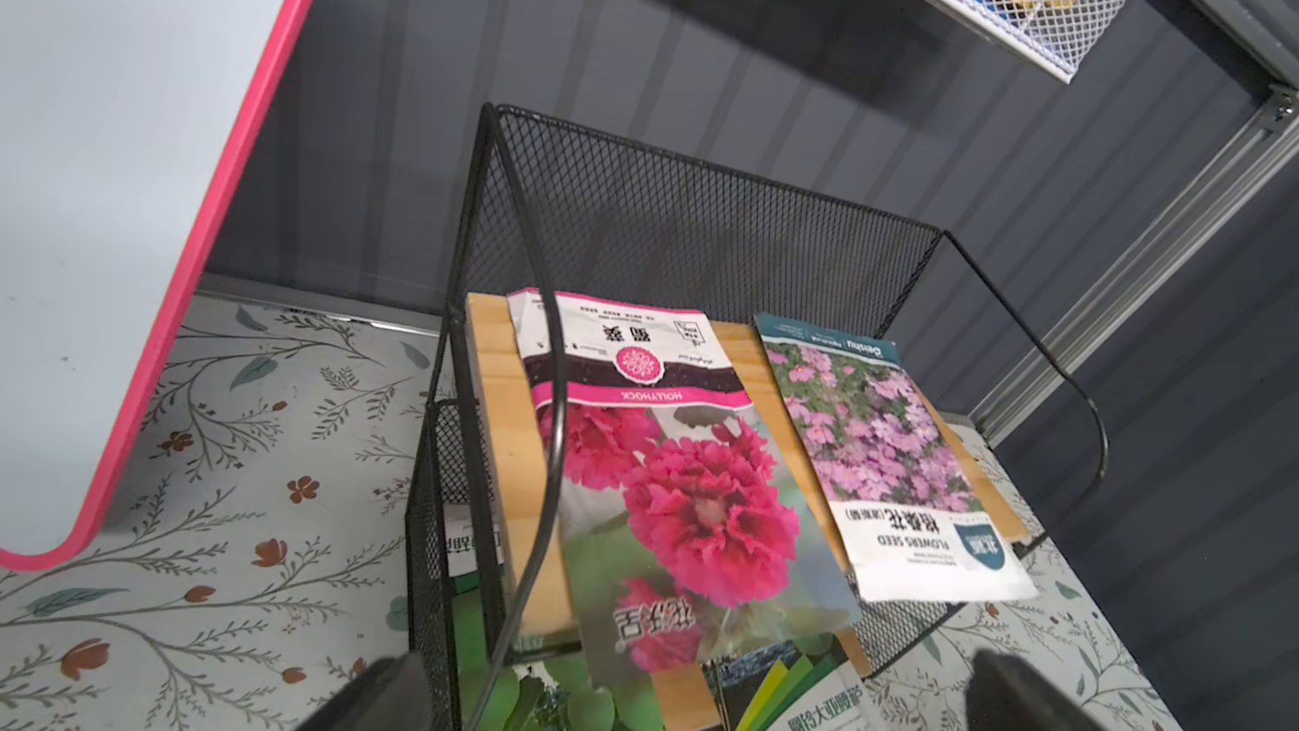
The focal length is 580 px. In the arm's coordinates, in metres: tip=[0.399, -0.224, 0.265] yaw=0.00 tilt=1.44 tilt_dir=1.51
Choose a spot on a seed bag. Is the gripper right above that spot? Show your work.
Seed bag: at (685, 504)
Going straight down, the gripper lands: below the image
Offset right in the image: about 0.031 m
Offset up in the image: about 0.105 m
Image right, in the arm's axes = (cos(yaw), sin(yaw)) = (cos(0.00), sin(0.00)) = (1.000, 0.000)
Image up, in the arm's axes = (-sin(yaw), cos(yaw)) = (0.000, 1.000)
Move = offset right * image right + offset up * image up = 0.031 * (1.000, 0.000) + 0.105 * (0.000, 1.000) = (0.031, 0.105) m
New position = tip + move = (0.399, -0.224) + (0.031, 0.105) = (0.430, -0.119) m
Distance to move = sqrt(0.031^2 + 0.105^2) = 0.109 m
Lined up (within 0.02 m)? 0.109 >= 0.02, so no
